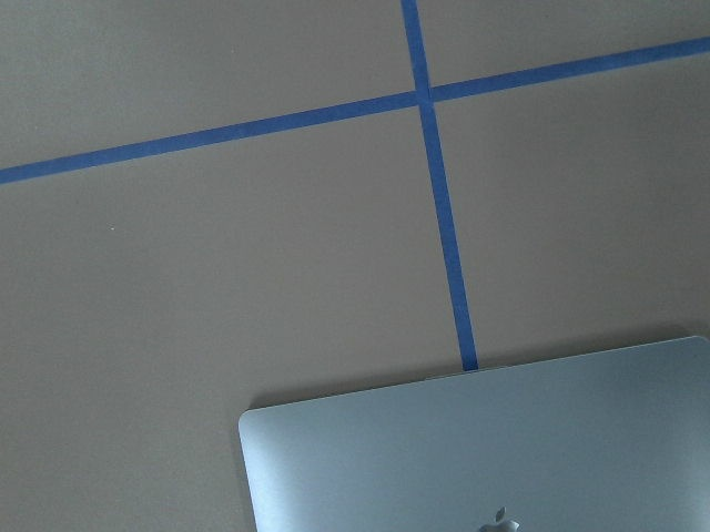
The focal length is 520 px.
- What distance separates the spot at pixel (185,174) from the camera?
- 34.6 cm
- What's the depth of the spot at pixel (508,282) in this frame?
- 33.6 cm
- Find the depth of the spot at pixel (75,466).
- 35.3 cm
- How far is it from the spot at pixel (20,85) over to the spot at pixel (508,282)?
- 35.5 cm
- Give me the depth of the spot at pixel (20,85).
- 35.0 cm
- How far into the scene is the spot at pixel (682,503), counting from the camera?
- 32.4 cm
